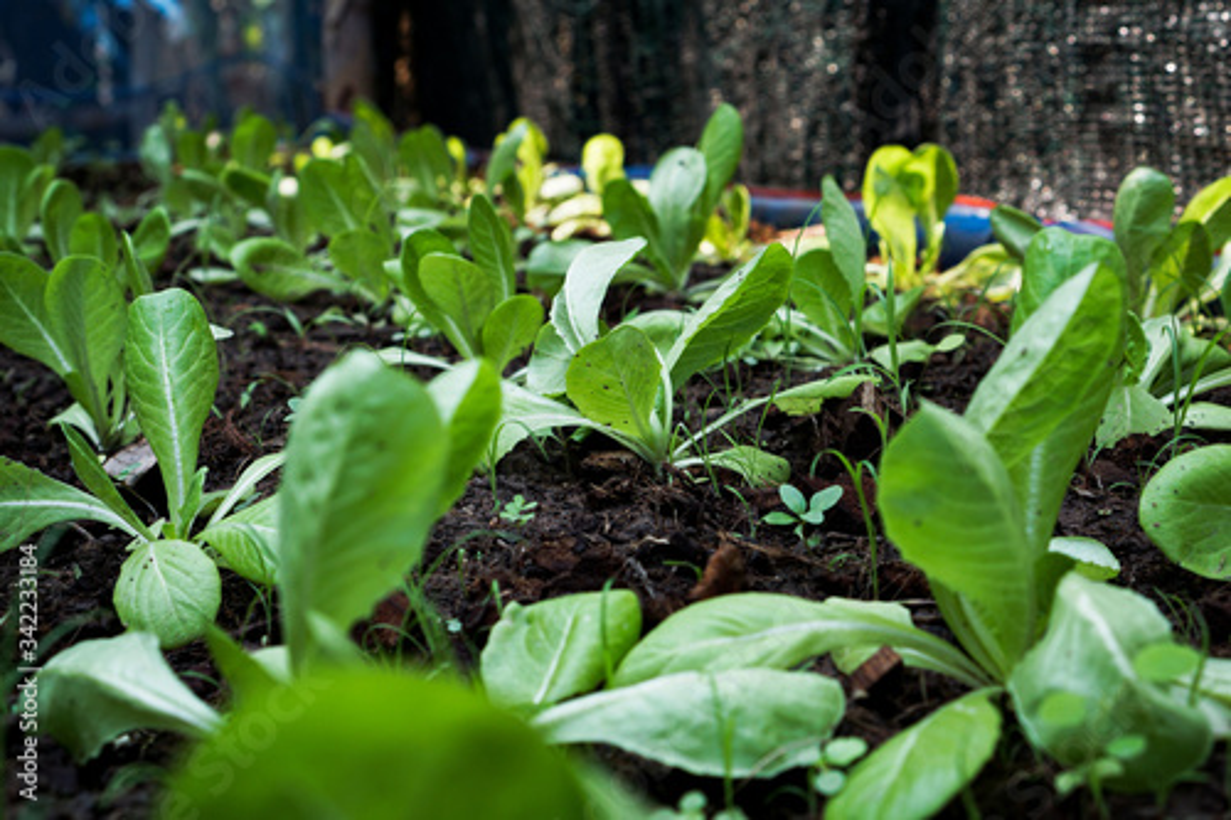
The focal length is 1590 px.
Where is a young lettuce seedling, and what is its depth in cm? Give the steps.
Pixel: (648, 363)
Endpoints: (505, 382), (865, 377)
Apparent span = √((865 - 505)² + (382 - 377)²) = 360 px
True span ≈ 14.2 cm
Depth = focal length · true span / apparent span = 1590 · 14.2 / 360 = 62.7 cm
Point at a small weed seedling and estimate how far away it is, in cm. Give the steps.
Pixel: (803, 510)
Endpoints: (766, 523), (840, 496)
Apparent span = √((840 - 766)² + (523 - 496)²) = 79 px
True span ≈ 3.0 cm
Depth = focal length · true span / apparent span = 1590 · 3.0 / 79 = 60.4 cm
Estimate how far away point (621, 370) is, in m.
0.59
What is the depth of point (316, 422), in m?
0.43
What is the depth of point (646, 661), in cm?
48.5
